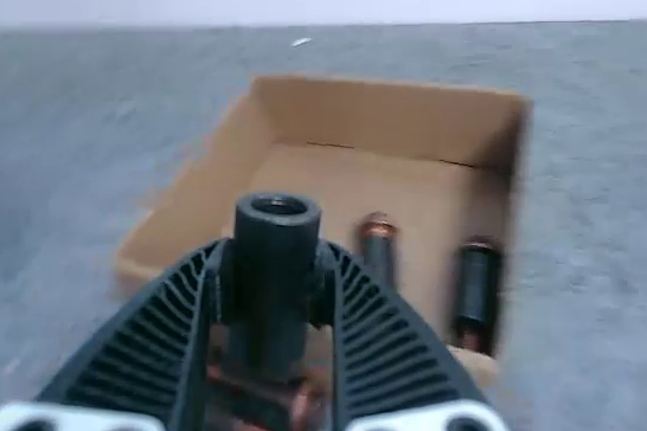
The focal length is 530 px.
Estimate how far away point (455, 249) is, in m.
0.261
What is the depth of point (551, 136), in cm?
31.4
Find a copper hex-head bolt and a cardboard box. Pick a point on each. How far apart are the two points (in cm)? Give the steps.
Copper hex-head bolt: pixel (376, 233), depth: about 25.5 cm
Cardboard box: pixel (421, 154), depth: about 31.0 cm
Difference across the image: about 5.1 cm
Depth difference = 31.0 - 25.5 = 5.5 cm
Straight-line distance = sqrt(difference across the image^2 + depth difference^2) = sqrt(5.1^2 + 5.5^2) = 7.5 cm
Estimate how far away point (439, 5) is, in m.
0.435
